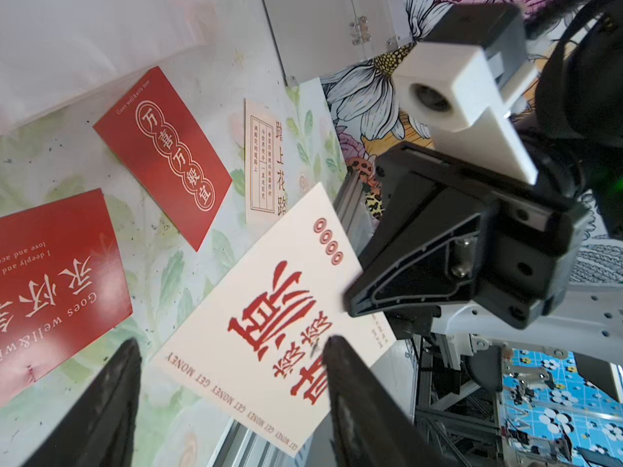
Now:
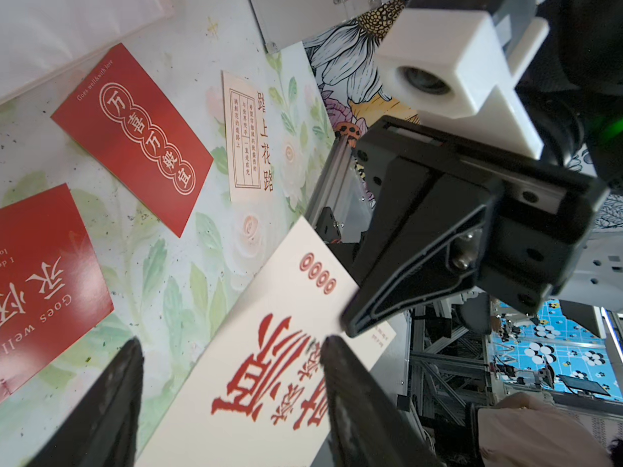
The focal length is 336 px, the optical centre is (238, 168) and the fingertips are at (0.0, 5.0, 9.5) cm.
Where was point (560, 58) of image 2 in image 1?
[565, 111]
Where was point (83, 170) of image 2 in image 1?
[116, 177]
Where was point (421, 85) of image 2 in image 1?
[429, 103]
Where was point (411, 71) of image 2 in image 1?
[421, 90]
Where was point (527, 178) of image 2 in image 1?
[521, 199]
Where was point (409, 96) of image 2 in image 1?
[419, 112]
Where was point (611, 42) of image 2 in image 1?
[611, 99]
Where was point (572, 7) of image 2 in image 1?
[579, 69]
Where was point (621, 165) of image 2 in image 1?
out of view
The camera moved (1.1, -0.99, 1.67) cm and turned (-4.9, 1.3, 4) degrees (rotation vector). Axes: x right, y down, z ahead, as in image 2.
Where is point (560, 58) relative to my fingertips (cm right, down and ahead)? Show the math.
Same point in image 1: (565, 111)
Lens distortion: small
Without the rotation = (565, 111) rotated by (4.9, -1.3, -4) degrees = (551, 60)
Shift in x = 551 - 560 = -9 px, too small to triangulate
Depth ≈ 17.3 cm
Right of the camera ≈ 16.7 cm
Down from the camera ≈ -5.3 cm
From the fingertips = (right, down, depth) - fingertips = (16.7, -5.3, 17.3) - (0.0, 5.0, 9.5) = (16.7, -10.3, 7.8) cm
Between the fingers? no
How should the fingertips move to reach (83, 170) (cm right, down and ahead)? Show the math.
Same point in image 1: (116, 177)
Lens distortion: small
Without the rotation = (116, 177) rotated by (4.9, -1.3, -4) degrees = (107, 157)
Shift in x = 107 - 83 = 24 px
Pixels from centre = 107 - 238 = -131 px
Depth = (focal length × move right - pixels from centre × move ahead) / shift = (336 × 1.1 - (-131) × 1.67) / 24 = (369.6 - (-218.77)) / 24 = 588.37 / 24 = 24.5 cm
Right of the camera = (x - centre x) × depth / focal length = (83 - 238) × 24.5 / 336 = -11.3 cm
Down from the camera = (y - centre y) × depth / focal length = (170 - 168) × 24.5 / 336 = 0.1 cm
From the fingertips = (right, down, depth) - fingertips = (-11.3, 0.1, 24.5) - (0.0, 5.0, 9.5) = (-11.3, -4.9, 15.0) cm
Between the fingers? no
